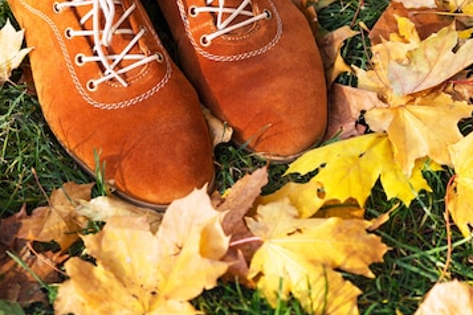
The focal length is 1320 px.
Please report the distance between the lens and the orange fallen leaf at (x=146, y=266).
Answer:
~82.8 cm
